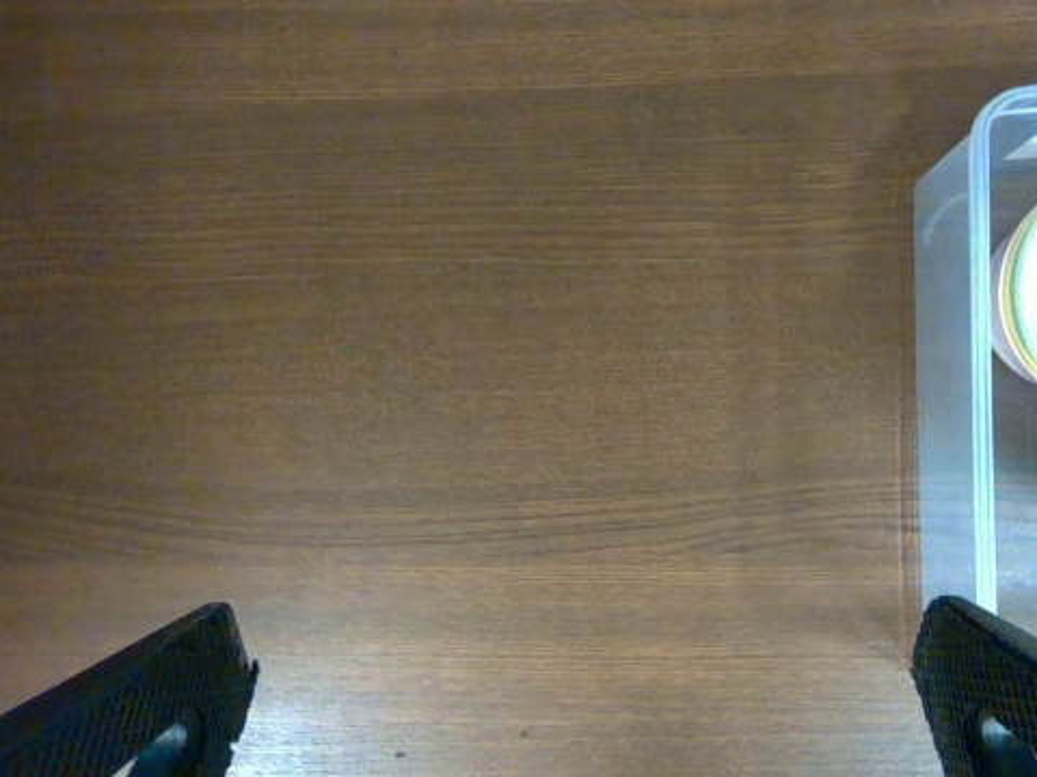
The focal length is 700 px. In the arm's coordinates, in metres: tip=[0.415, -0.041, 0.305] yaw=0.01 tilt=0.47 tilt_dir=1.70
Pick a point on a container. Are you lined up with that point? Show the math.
Container: at (1016, 551)
Where the gripper would land: (621, 454)
Error right in the picture ~ 0.226 m
Error up in the picture ~ -0.052 m
Picture right, in the arm's axes = (cos(yaw), sin(yaw)) = (cos(0.01), sin(0.01)) = (1.000, 0.010)
Picture up, in the arm's axes = (-sin(yaw), cos(yaw)) = (-0.010, 1.000)
Move = error right * picture right + error up * picture up = 0.226 * (1.000, 0.010) + (-0.052) * (-0.010, 1.000) = (0.227, -0.050) m
Goal = tip + move = (0.415, -0.041) + (0.227, -0.050) = (0.642, -0.091) m
Distance to move = sqrt(0.227**2 + (-0.050)**2) = 0.232 m
Lined up (within 0.02 m)? 0.232 >= 0.02, so no
